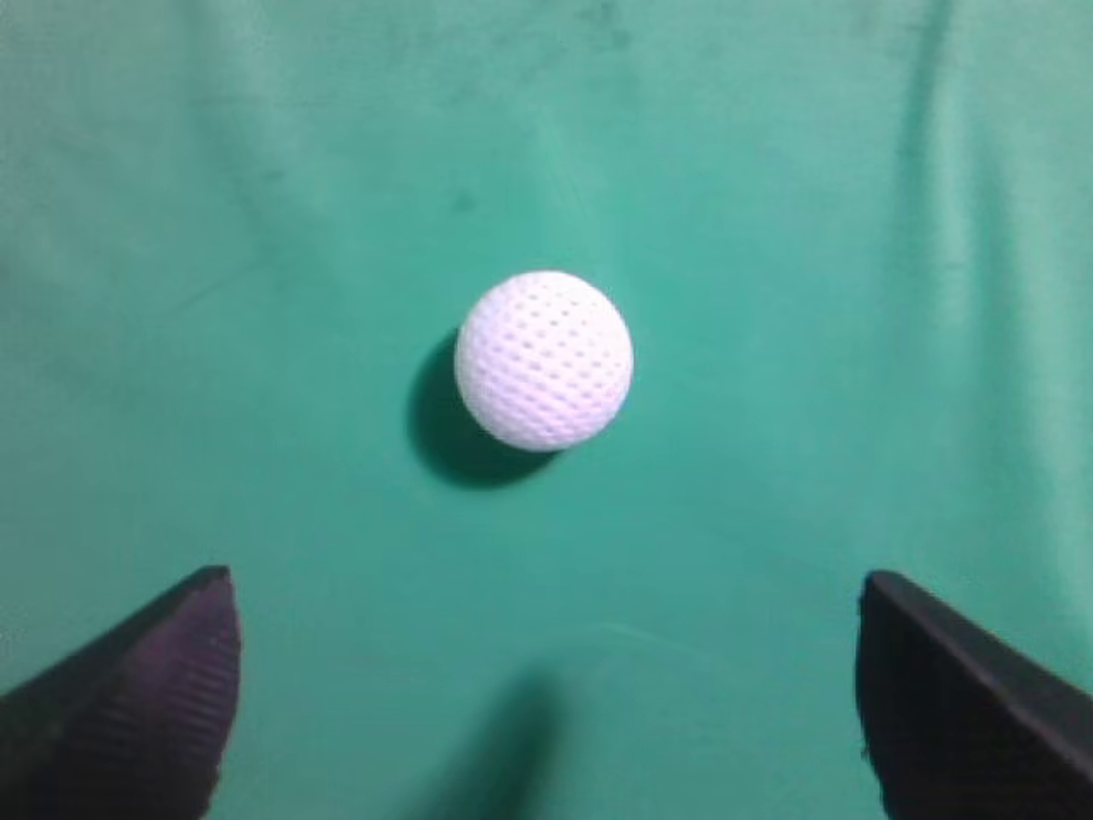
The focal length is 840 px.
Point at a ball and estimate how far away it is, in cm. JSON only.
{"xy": [543, 351], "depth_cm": 17.1}
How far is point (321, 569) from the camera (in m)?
0.219
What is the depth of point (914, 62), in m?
0.196
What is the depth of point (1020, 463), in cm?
20.9
